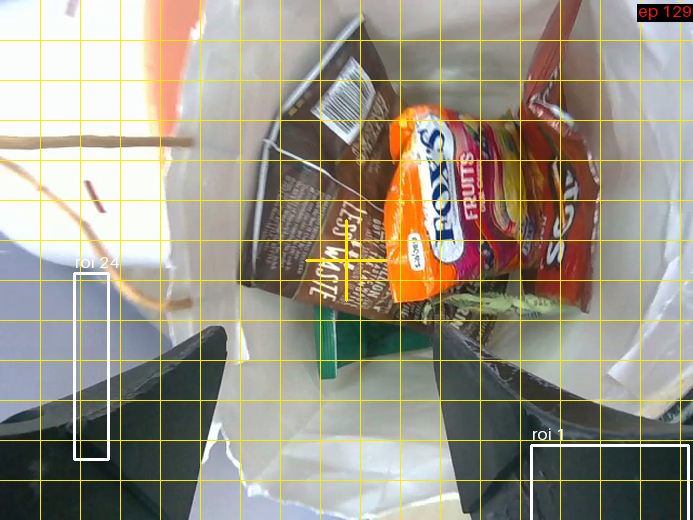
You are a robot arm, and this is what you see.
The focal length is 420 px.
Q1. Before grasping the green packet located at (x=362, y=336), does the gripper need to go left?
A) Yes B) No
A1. B) No

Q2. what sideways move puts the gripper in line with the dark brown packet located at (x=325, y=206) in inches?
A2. 0.3 inches left

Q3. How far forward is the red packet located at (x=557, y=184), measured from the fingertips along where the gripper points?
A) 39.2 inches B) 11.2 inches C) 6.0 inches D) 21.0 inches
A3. C) 6.0 inches

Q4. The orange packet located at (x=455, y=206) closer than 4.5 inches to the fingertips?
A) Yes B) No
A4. B) No

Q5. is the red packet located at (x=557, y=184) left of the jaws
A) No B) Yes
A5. A) No

